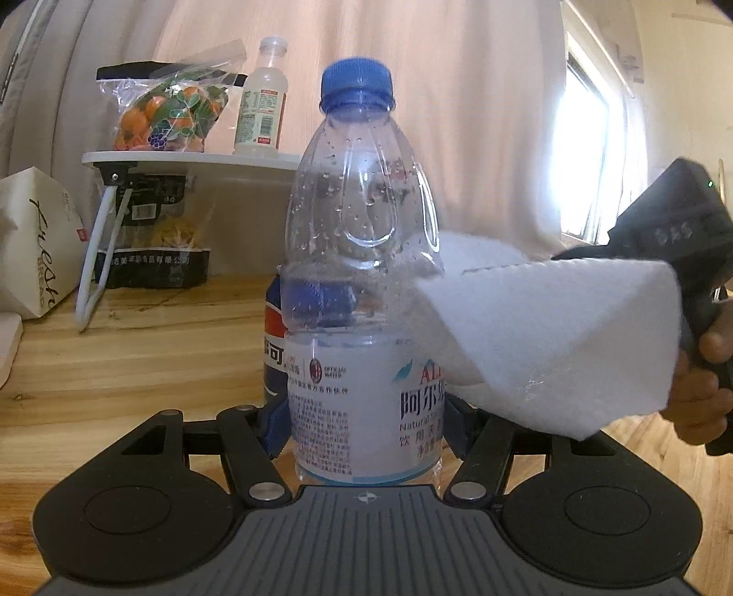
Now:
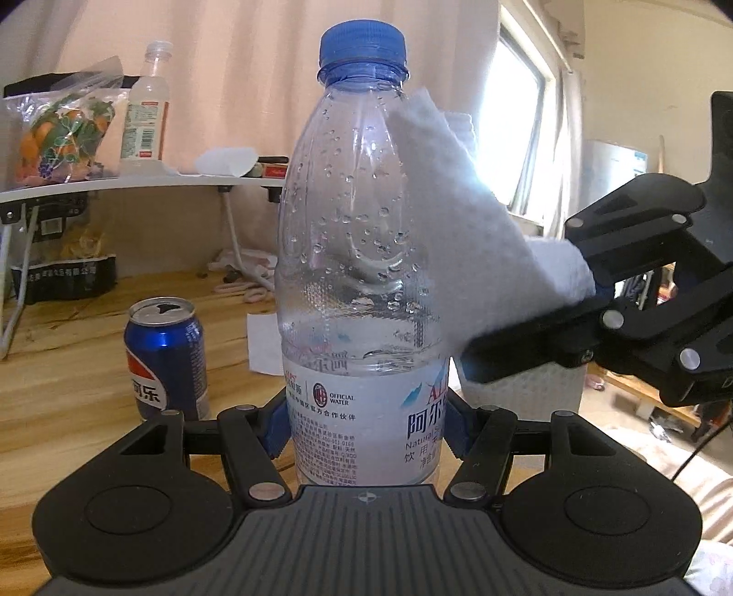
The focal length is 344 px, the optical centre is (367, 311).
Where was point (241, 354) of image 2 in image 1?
hidden
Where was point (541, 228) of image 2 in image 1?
hidden
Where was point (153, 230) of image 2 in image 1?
[250, 230]
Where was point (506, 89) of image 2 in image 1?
[576, 115]
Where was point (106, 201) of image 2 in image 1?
[203, 194]
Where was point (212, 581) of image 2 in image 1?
on the gripper
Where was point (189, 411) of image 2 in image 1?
hidden
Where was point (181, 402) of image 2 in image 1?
hidden
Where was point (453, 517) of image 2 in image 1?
on the gripper
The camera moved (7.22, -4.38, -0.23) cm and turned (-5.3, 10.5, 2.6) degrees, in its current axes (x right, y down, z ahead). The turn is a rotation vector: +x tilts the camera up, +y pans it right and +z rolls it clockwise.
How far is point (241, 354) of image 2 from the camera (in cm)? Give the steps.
In image 1: hidden, so can't triangulate
Depth ≈ 39.9 cm
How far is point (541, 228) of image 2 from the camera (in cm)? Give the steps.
In image 1: hidden, so can't triangulate
Depth ≈ 214.6 cm
